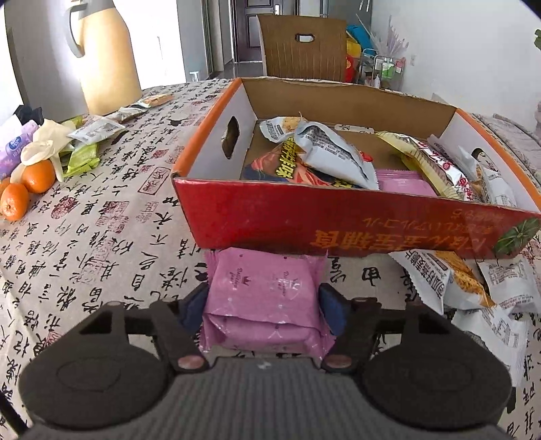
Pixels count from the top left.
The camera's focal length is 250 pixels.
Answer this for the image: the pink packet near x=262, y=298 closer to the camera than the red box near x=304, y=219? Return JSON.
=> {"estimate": true}
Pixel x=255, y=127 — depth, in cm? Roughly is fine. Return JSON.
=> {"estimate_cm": 32}
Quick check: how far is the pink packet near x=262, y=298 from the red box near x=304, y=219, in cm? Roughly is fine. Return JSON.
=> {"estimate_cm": 5}
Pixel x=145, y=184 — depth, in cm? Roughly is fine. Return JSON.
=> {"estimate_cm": 25}
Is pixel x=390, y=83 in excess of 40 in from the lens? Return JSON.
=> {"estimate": true}
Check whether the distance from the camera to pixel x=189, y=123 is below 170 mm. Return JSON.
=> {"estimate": false}
